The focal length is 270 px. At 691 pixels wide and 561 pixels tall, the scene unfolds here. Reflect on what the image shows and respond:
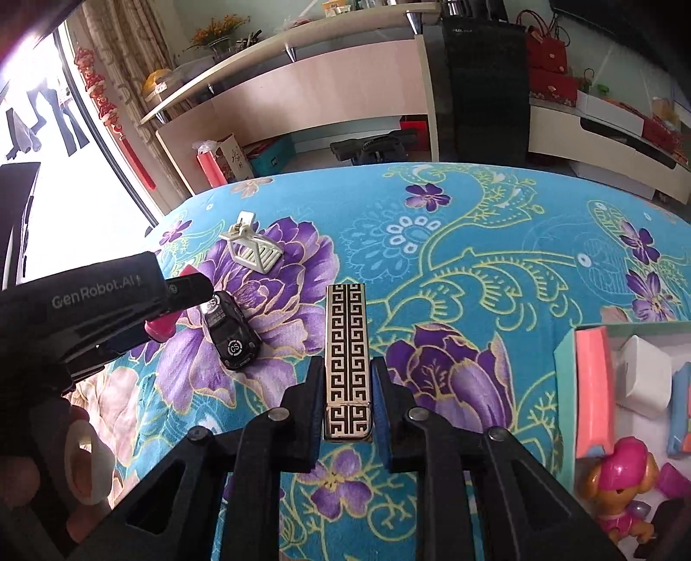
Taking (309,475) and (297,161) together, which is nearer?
(309,475)

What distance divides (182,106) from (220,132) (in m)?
0.33

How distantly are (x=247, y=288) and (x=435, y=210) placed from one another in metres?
0.18

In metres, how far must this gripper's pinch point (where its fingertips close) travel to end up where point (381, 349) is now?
0.04

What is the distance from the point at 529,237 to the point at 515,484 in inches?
7.89

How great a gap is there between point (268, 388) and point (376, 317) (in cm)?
8.7

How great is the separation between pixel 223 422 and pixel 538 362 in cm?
21.0

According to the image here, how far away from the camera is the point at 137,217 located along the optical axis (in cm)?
123.9

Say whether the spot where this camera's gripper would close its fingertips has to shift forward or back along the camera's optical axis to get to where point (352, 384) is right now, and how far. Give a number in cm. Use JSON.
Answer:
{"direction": "back", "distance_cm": 2.4}

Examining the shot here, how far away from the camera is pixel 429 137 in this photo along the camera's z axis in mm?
1092

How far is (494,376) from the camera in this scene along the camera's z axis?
0.435 ft

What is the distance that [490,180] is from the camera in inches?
8.93

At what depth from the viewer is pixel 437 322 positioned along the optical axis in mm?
164

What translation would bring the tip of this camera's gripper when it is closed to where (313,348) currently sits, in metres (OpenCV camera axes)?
(-0.022, -0.002, 0.045)

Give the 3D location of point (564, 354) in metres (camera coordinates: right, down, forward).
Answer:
(0.126, 0.033, 0.110)

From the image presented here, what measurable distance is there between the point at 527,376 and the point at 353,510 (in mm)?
125

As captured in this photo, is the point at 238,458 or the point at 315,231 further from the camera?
the point at 315,231

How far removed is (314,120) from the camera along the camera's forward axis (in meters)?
1.18

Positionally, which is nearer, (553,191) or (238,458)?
(238,458)

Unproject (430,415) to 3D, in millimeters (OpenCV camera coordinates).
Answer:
(27, 37, 73)

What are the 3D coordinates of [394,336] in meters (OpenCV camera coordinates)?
(0.032, 0.025, 0.167)

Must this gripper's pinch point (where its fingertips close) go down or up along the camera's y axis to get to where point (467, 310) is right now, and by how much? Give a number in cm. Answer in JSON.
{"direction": "up", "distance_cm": 2.7}

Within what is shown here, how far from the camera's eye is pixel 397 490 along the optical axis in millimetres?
109

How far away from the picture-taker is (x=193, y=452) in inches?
2.16

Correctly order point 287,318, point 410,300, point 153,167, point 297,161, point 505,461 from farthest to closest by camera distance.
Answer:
1. point 297,161
2. point 153,167
3. point 287,318
4. point 410,300
5. point 505,461

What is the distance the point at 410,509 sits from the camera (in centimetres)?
10.0

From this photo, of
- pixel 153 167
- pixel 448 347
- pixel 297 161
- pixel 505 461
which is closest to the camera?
pixel 505 461
